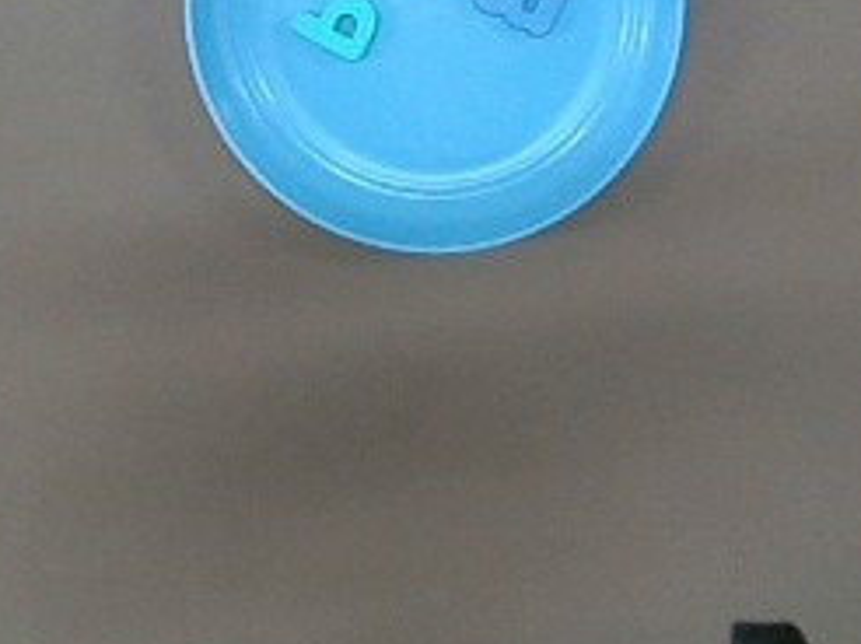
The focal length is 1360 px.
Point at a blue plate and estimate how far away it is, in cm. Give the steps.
Location: (446, 110)
Endpoints: (187, 3), (684, 3)
Size in the image = 684 - 187 = 497 px
Actual size: about 19.7 cm
Depth = focal length * actual size / size in the image = 1360 * 19.7 / 497 = 53.9 cm
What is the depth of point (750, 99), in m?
0.569
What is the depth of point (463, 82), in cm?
55.9
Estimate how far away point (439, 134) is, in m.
0.562
